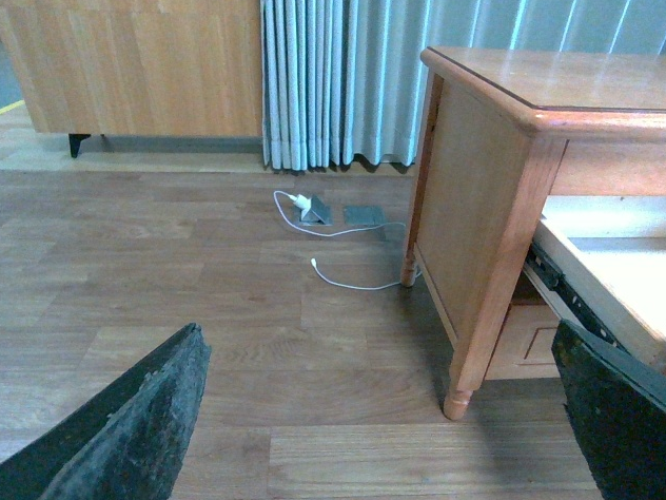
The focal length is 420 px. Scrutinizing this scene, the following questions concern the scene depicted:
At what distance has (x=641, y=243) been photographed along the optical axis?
576 mm

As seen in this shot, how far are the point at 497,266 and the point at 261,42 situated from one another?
1075mm

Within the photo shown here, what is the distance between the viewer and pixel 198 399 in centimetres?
9.8

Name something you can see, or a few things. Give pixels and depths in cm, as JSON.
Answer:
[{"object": "floor", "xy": [209, 314], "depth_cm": 88.5}, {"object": "curtain", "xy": [334, 82], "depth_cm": 133.0}]

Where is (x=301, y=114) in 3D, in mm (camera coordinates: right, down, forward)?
(-100, -436, 1360)

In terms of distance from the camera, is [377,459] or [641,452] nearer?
[641,452]

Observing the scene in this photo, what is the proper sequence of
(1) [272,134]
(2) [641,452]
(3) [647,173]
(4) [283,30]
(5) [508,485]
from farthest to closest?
1. (1) [272,134]
2. (4) [283,30]
3. (5) [508,485]
4. (3) [647,173]
5. (2) [641,452]

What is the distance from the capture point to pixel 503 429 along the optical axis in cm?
67.3

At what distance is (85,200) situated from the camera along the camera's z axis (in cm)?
126.0

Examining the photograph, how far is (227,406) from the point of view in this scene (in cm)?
69.7

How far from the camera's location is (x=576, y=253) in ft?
1.382

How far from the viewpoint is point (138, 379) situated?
0.076 m

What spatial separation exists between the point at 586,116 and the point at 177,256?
0.919 meters

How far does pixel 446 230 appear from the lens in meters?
0.691

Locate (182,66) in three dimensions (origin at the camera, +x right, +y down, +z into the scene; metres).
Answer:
(-0.485, -0.590, 1.357)

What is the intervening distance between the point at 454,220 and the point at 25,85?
1.488 meters

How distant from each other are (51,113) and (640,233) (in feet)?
5.550

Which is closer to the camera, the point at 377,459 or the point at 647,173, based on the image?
the point at 647,173
